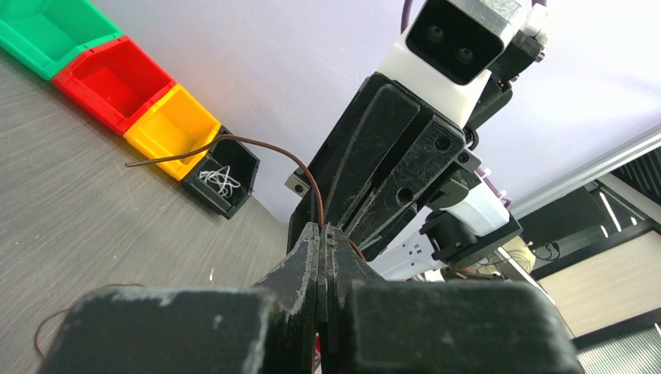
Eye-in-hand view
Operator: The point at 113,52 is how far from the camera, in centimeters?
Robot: about 62.1 centimeters
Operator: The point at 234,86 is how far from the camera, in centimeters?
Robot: about 77.9 centimeters
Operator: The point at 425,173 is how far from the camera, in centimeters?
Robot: about 17.2 centimeters
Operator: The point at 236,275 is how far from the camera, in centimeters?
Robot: about 64.9 centimeters
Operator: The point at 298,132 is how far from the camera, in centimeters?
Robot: about 82.4 centimeters
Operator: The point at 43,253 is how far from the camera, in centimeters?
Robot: about 40.5 centimeters
